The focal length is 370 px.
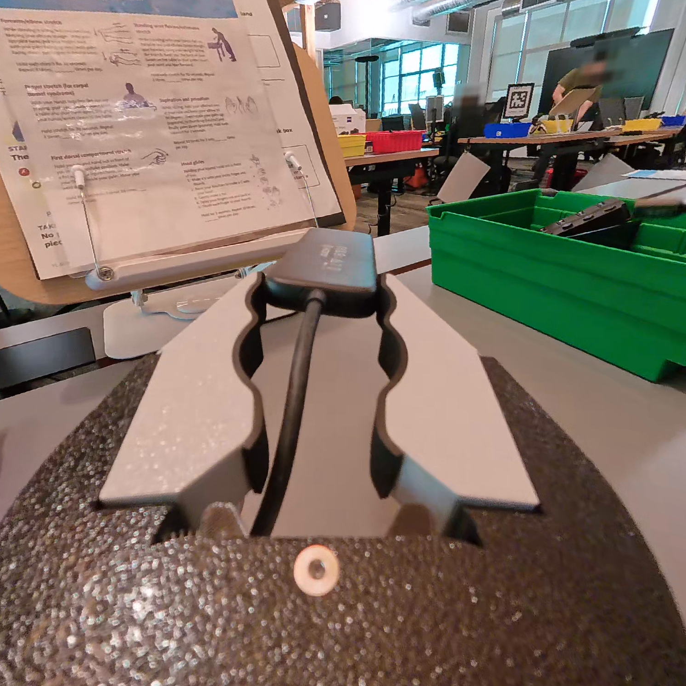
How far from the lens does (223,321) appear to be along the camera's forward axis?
0.341 feet

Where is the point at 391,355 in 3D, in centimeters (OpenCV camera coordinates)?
(1.3, 0.3, 10.4)

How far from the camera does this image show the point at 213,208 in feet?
1.082

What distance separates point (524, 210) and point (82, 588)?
0.626 m

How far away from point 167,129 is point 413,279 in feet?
1.159

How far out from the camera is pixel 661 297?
288 millimetres

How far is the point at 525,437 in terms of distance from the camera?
7.8 cm

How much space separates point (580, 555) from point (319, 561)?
3.9 centimetres

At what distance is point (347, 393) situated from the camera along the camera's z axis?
0.316 metres

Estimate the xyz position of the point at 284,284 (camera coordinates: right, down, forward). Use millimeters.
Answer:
(-19, -20, 118)

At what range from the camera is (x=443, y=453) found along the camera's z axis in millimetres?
73

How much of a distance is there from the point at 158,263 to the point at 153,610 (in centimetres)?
29.5

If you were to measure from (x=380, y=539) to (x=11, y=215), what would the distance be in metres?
0.352

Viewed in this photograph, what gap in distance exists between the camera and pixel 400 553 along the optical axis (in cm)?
5.5

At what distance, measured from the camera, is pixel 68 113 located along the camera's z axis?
0.910 ft

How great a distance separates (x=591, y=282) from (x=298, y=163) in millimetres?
298

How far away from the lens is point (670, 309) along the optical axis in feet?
0.943

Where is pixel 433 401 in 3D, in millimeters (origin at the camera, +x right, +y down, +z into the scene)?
(19, 12, 84)
